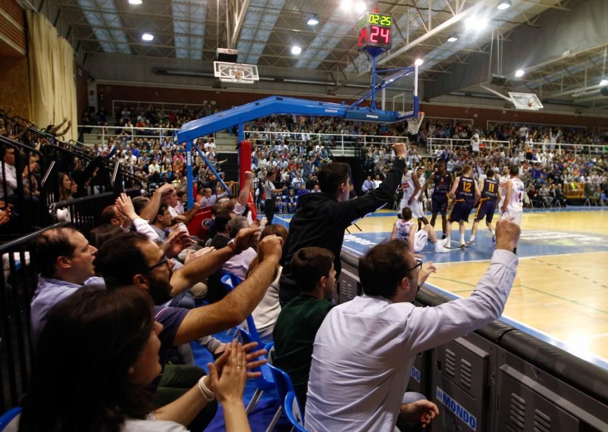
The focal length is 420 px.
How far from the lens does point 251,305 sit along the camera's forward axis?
165 cm

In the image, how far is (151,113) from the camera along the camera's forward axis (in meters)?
23.2

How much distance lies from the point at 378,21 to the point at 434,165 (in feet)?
32.5

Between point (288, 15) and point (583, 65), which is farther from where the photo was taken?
point (583, 65)

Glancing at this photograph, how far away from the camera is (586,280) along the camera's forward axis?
6.36 metres

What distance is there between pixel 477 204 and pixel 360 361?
10790 millimetres

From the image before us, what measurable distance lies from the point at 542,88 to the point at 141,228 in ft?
100

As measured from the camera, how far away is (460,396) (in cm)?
228

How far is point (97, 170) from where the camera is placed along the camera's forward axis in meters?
8.05

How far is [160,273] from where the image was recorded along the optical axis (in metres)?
2.01

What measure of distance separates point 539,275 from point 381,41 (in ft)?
27.0

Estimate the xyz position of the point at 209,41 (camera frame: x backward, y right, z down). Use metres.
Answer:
(-21.92, -4.95, -9.17)

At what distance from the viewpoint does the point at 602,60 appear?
70.9 ft

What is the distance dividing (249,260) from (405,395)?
7.38ft

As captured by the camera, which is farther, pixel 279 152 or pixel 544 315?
pixel 279 152

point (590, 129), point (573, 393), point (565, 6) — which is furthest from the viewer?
point (590, 129)

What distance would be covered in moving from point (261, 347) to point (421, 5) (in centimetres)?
1863

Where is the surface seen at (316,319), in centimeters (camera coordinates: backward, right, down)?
(-212, 6, 53)

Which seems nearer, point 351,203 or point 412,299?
point 412,299

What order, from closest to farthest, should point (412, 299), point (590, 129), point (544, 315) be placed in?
1. point (412, 299)
2. point (544, 315)
3. point (590, 129)

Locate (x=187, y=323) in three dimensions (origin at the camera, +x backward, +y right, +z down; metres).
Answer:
(-1.66, -0.46, 0.43)

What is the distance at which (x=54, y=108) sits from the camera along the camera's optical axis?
15.0 m

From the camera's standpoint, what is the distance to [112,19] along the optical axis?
18.9m
